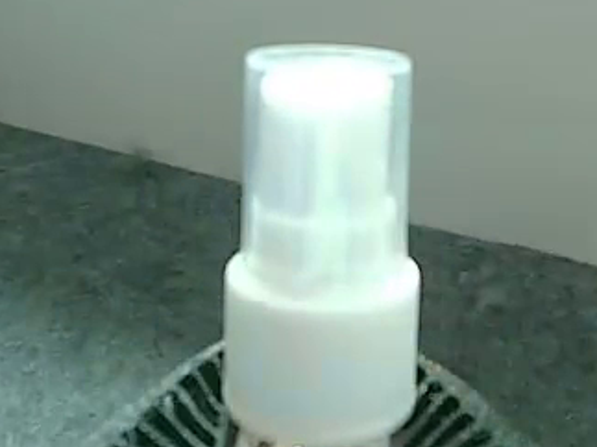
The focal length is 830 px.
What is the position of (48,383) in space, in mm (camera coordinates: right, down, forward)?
(-76, 49, 266)

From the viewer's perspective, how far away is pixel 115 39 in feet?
1.085

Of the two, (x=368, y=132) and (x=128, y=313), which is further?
(x=128, y=313)

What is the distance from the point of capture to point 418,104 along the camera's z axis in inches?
11.56

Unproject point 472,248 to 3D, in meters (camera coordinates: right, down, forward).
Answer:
(0.066, 0.010, 0.313)

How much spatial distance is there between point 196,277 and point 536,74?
0.451 ft

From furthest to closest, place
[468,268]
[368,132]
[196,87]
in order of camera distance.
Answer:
1. [196,87]
2. [468,268]
3. [368,132]

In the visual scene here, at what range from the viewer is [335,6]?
28.3 cm

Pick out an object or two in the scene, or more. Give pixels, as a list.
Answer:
- clear bottle (318,296)

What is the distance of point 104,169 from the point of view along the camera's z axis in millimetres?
351

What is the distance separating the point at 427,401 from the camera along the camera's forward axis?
102mm

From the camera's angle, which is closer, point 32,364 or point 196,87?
point 32,364

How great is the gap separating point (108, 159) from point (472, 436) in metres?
0.285

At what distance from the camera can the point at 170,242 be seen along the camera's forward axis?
0.316 metres

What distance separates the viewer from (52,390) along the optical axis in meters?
0.264

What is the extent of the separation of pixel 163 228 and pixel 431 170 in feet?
0.341

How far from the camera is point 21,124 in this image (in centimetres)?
38.2

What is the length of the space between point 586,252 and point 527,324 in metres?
0.042
